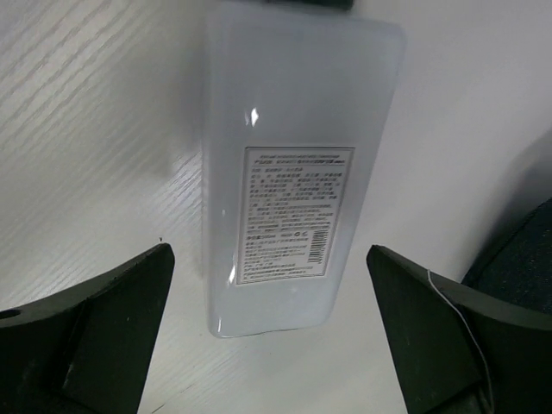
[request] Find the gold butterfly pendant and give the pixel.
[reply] The camera can't see the gold butterfly pendant from here.
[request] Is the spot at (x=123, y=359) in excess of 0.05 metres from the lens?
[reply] yes
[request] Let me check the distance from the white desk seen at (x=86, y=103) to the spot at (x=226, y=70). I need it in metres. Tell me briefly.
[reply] The distance is about 0.072 metres.
